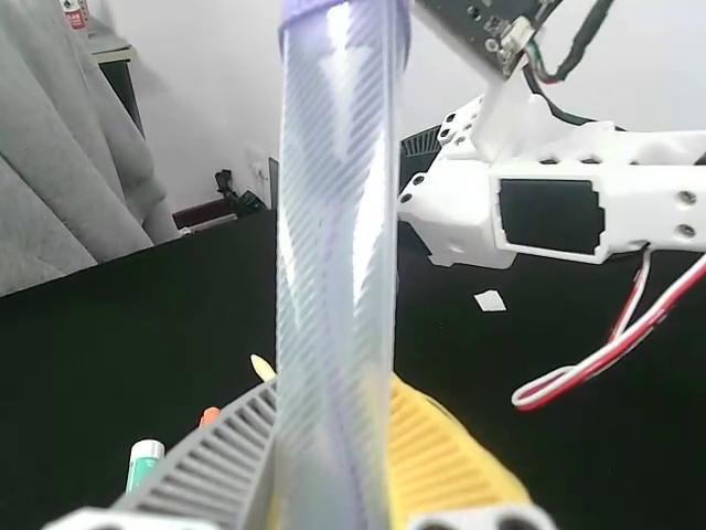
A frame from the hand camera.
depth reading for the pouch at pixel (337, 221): 0.13 metres
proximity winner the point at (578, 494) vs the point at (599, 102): the point at (578, 494)
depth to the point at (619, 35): 0.63 metres
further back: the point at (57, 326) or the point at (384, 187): the point at (57, 326)
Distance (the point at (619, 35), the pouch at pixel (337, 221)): 0.67 metres
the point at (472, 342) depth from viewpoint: 0.46 metres
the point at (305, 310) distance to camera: 0.13 metres
